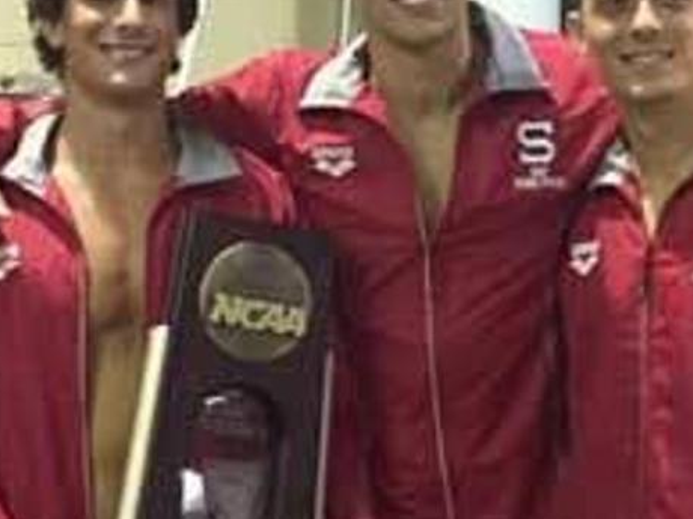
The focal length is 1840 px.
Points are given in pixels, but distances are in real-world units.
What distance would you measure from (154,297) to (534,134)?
49 cm

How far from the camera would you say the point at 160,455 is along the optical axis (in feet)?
6.45

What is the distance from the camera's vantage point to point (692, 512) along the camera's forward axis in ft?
6.43

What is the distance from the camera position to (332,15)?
16.0 feet

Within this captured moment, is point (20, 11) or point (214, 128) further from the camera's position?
point (20, 11)

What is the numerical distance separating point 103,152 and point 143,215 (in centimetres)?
10

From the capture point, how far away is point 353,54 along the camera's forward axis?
228 cm

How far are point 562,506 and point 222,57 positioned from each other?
2508 millimetres

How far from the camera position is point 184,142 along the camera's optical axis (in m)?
2.11

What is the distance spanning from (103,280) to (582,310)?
0.53 metres

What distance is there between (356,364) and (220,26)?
2404 millimetres

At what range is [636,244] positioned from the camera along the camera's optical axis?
1999 mm

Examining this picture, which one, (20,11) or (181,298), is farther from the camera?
(20,11)

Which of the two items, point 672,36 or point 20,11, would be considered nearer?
point 672,36

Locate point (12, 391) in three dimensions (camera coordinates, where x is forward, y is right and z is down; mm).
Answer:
(1984, -362, 144)

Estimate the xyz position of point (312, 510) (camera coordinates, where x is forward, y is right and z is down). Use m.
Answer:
(2.03, -0.04, 0.27)

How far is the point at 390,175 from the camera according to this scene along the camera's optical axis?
215 centimetres

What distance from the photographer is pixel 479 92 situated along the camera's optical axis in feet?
7.16

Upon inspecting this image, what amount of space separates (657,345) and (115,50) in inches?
26.4

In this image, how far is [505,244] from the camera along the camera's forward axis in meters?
2.14

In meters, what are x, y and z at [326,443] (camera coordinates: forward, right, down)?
(2.05, -0.02, 0.20)
